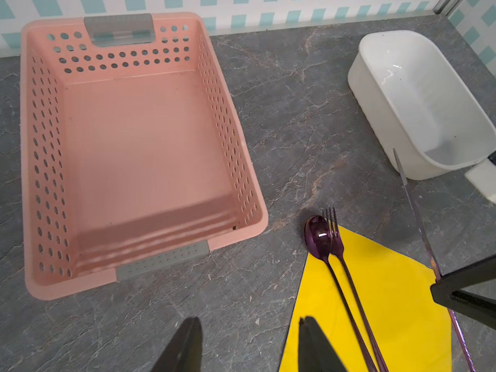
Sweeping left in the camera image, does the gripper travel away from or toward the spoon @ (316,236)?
away from

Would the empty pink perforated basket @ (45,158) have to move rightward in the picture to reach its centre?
yes

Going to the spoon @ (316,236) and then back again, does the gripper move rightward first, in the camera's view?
yes

